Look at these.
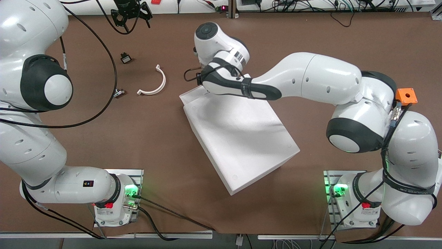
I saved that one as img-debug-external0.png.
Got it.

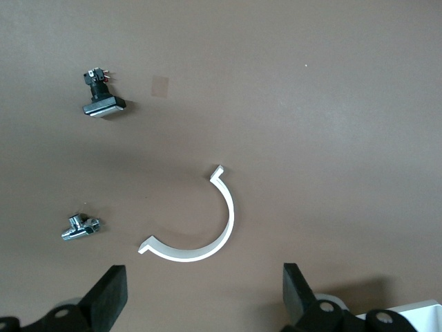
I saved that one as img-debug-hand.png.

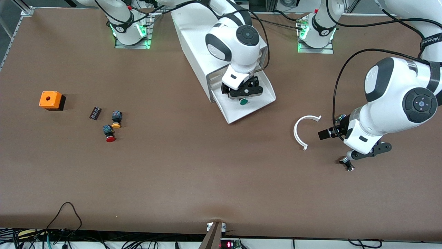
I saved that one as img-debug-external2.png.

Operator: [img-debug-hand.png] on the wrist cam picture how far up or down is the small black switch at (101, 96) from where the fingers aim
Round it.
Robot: up 15cm
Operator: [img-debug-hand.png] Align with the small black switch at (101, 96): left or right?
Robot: left
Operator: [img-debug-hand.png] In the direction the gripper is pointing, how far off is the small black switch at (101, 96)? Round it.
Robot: approximately 23cm
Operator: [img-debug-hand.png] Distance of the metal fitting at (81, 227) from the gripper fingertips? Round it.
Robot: approximately 34cm
